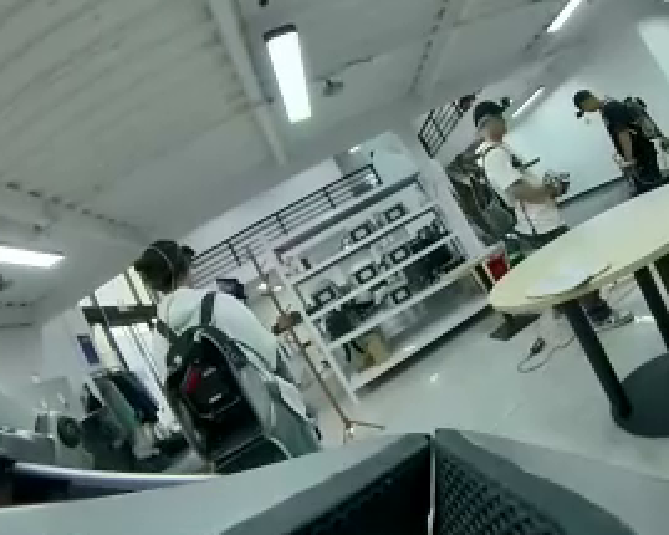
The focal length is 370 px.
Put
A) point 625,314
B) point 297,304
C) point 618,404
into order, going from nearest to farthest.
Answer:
point 618,404
point 625,314
point 297,304

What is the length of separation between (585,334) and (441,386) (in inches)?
72.79

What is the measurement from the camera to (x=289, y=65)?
2.382 meters

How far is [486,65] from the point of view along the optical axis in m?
4.708

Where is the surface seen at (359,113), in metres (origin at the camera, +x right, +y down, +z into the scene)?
(0.266, -1.974, 4.623)

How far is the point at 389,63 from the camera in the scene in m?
3.694

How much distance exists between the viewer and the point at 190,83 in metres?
2.636

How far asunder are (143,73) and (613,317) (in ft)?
11.474

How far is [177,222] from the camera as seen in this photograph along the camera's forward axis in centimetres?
466.7

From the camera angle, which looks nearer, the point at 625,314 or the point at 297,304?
the point at 625,314

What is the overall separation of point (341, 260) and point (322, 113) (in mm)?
1692

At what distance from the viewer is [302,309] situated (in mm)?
4063

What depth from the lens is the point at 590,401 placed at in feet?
4.880

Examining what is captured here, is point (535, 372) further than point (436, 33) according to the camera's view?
No

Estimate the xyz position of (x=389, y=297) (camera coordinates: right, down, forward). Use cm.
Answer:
(61.1, 34.4, 426.9)

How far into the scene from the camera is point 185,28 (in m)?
2.103

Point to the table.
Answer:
(627, 240)

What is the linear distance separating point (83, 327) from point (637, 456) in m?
6.727
